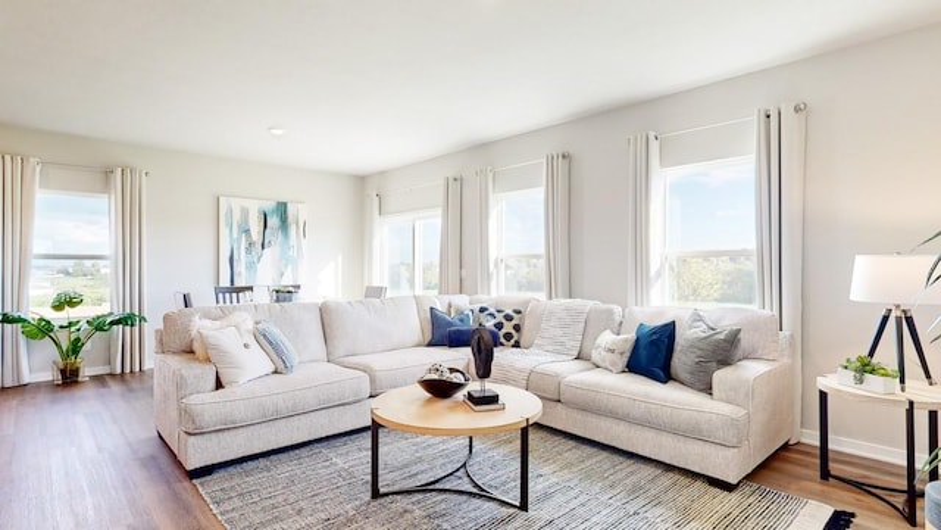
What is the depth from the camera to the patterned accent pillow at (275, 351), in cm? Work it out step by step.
Edge pixels: (259, 322), (291, 372)
Real size across the line of sight ≈ 39.9 cm
Size in pixels = sqrt((291 - 259)^2 + (372 - 322)^2) = 59 px
Focal length ≈ 490 px
Distance from the camera = focal length * real size / size in pixels = 490 * 39.9 / 59 = 331.4 cm
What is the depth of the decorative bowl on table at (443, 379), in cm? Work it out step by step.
Edge pixels: (428, 368), (459, 393)
Real size across the line of sight ≈ 20.9 cm
Size in pixels = sqrt((459 - 428)^2 + (393 - 368)^2) = 40 px
Distance from the camera = focal length * real size / size in pixels = 490 * 20.9 / 40 = 256.0 cm
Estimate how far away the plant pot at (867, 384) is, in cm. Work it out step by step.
Edge pixels: (835, 376), (898, 388)
Real size across the line of sight ≈ 32.1 cm
Size in pixels = sqrt((898 - 835)^2 + (388 - 376)^2) = 64 px
Distance from the camera = focal length * real size / size in pixels = 490 * 32.1 / 64 = 245.8 cm
